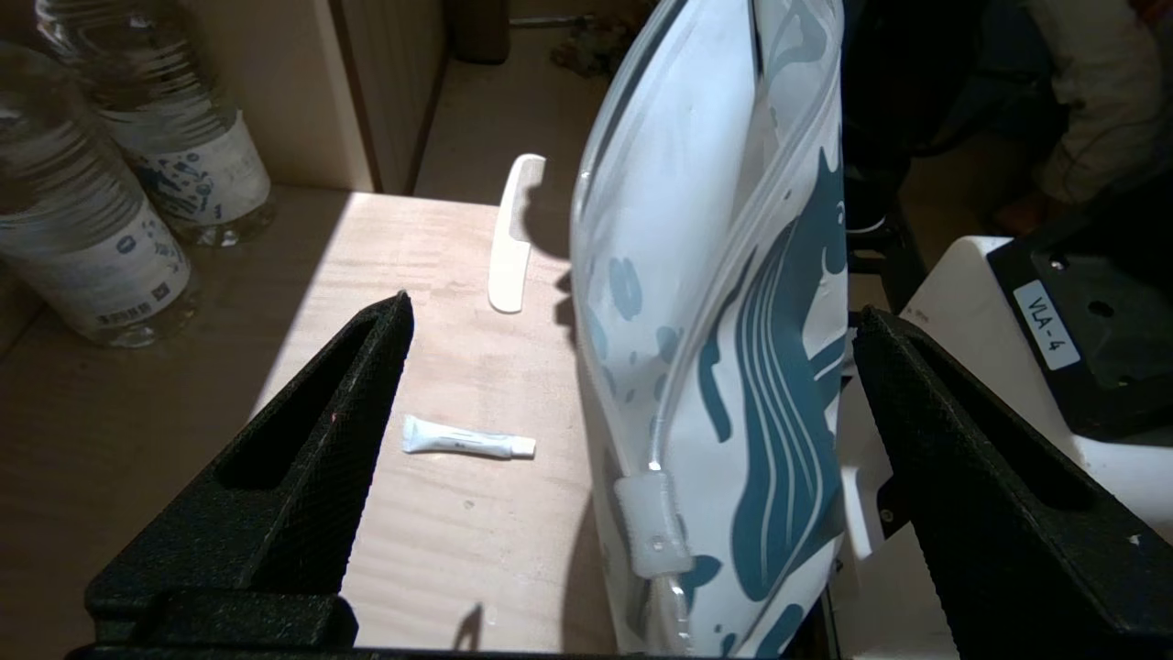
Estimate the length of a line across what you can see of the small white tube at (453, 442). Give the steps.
True size ≈ 7.1 cm
Edges: (402, 433), (531, 458)
Size in the image = sqrt((531 - 402)^2 + (458 - 433)^2) = 131 px
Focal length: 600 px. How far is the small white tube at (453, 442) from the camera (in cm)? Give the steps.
Distance from the camera = focal length * true size / size in the image = 600 * 7.1 / 131 = 32.5 cm
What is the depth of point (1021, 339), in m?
0.239
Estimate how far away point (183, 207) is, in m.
0.364
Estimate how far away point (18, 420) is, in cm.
31.4
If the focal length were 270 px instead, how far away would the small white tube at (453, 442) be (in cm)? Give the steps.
Distance from the camera = focal length * true size / size in the image = 270 * 7.1 / 131 = 14.6 cm
